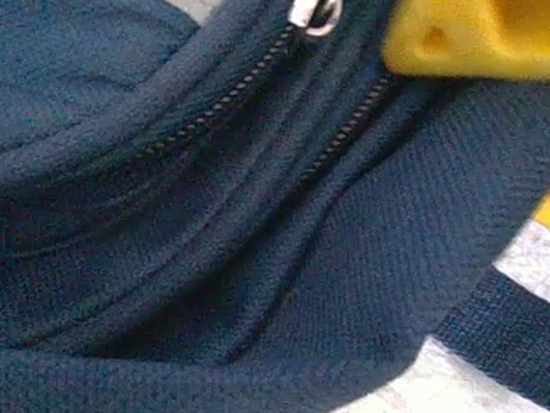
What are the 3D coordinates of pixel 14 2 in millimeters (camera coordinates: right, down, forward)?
(-36, -28, 92)

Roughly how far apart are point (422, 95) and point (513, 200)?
2.5cm

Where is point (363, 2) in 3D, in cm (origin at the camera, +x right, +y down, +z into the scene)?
(1.2, -2.9, 9.7)

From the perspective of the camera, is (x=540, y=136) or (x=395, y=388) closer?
(x=540, y=136)

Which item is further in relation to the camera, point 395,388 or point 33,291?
point 395,388

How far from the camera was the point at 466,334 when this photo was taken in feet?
0.49

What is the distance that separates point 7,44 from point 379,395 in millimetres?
102

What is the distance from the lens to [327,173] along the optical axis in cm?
9.9

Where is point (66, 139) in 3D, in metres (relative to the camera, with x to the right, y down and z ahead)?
(-0.028, -0.009, 0.088)

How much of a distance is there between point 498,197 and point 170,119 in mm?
44

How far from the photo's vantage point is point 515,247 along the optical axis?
16.6cm

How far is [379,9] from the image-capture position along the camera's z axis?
9.7 centimetres

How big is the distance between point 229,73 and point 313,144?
0.65 inches

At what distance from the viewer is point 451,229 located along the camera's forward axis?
0.08 metres

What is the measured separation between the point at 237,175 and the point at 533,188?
3.9cm

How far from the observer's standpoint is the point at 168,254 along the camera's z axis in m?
0.10

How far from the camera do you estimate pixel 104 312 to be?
9.7 centimetres

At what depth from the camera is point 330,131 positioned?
0.321 feet

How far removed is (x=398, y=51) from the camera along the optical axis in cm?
9.3

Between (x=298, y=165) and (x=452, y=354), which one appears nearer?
(x=298, y=165)

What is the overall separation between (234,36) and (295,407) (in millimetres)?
48
